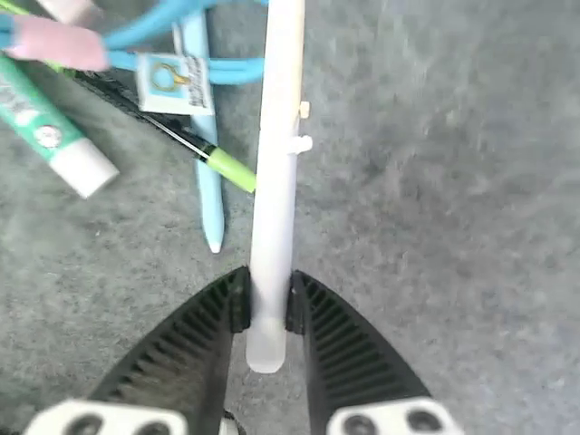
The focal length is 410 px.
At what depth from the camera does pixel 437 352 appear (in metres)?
0.241

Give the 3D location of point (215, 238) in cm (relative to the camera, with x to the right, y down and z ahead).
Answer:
(-4.3, 1.1, 20.9)

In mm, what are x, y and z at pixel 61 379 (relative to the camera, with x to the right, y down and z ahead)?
(-130, 89, 224)

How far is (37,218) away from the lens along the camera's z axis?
0.673ft

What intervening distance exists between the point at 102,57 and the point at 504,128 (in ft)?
0.631

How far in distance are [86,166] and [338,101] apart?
12.2cm

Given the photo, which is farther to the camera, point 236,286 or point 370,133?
point 370,133

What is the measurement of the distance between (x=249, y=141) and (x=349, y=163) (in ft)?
0.172

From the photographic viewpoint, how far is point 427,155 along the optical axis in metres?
0.214

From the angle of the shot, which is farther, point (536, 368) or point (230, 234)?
point (536, 368)

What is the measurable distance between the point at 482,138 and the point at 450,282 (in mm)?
81

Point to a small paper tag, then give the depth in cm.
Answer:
(171, 77), 17.5 cm

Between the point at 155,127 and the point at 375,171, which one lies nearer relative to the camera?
the point at 155,127

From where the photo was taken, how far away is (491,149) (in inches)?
8.52

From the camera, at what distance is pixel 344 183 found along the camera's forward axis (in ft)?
0.701

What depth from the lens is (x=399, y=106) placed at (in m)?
0.207

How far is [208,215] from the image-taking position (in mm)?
205

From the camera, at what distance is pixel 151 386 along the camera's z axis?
0.079 m

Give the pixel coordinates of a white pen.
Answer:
[276,171]
